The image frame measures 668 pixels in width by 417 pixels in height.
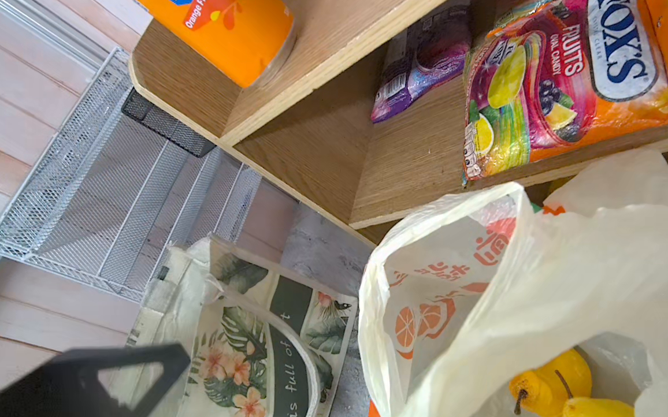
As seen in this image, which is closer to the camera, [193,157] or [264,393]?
[264,393]

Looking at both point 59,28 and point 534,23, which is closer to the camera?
point 534,23

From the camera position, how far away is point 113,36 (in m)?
0.760

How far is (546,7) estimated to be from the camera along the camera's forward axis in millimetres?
295

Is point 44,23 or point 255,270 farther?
point 44,23

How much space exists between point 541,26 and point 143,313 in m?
0.555

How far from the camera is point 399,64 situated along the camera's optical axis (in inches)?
17.61

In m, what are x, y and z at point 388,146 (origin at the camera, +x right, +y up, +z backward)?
(0.062, 0.062, -0.430)

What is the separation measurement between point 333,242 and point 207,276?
0.334 meters

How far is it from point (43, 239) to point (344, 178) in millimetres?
473

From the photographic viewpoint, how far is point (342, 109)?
1.466ft

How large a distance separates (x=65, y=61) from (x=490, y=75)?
0.770 metres

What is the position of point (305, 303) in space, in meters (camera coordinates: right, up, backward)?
(-0.038, -0.131, -0.565)

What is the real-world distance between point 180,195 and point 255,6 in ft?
1.746

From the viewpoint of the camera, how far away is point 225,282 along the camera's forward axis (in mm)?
476

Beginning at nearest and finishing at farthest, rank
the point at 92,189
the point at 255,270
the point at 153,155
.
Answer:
the point at 255,270 → the point at 92,189 → the point at 153,155

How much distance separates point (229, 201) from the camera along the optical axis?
2.626ft

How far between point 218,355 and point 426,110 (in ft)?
1.085

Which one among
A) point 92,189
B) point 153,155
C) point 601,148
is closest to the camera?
point 601,148

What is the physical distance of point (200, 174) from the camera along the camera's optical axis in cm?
75.7

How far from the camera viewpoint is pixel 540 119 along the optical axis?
249mm

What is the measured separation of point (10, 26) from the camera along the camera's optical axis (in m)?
0.737

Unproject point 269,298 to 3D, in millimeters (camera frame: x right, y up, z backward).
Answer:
(-83, -115, -530)
